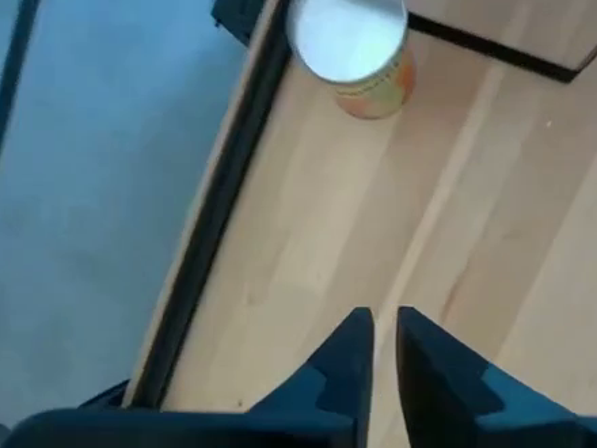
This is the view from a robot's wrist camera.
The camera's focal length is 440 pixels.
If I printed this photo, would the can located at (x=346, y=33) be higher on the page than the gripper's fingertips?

Yes.

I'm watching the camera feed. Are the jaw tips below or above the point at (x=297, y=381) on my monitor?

The jaw tips appear above the point at (x=297, y=381) in the image.

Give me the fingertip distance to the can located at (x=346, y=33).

The straight-line distance between the gripper tips and the can located at (x=346, y=33) is 0.197 m.

